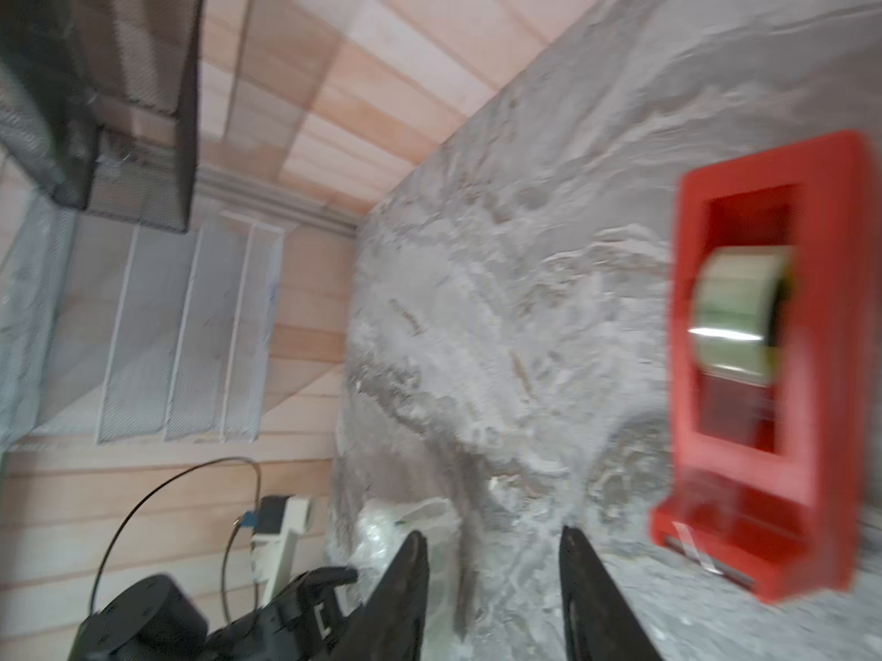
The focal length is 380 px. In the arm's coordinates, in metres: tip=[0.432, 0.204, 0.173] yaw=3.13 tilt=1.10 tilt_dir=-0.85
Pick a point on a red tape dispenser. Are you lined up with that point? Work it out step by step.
Red tape dispenser: at (830, 176)
Going straight down, the gripper lands at: (696, 513)
Error right in the picture ≈ 0.063 m
Error up in the picture ≈ 0.105 m
Picture right, in the arm's axes = (cos(yaw), sin(yaw)) = (cos(3.13), sin(3.13)) = (-1.000, 0.012)
Picture up, in the arm's axes = (-sin(yaw), cos(yaw)) = (-0.012, -1.000)
Move = error right × picture right + error up × picture up = 0.063 × (-1.000, 0.012) + 0.105 × (-0.012, -1.000) = (-0.064, -0.104) m
Goal = tip + move = (0.432, 0.204) + (-0.064, -0.104) = (0.368, 0.100) m
Distance to move = √((-0.064)² + (-0.104)²) = 0.122 m
Lined up (within 0.02 m)? 0.122 ≥ 0.02, so no
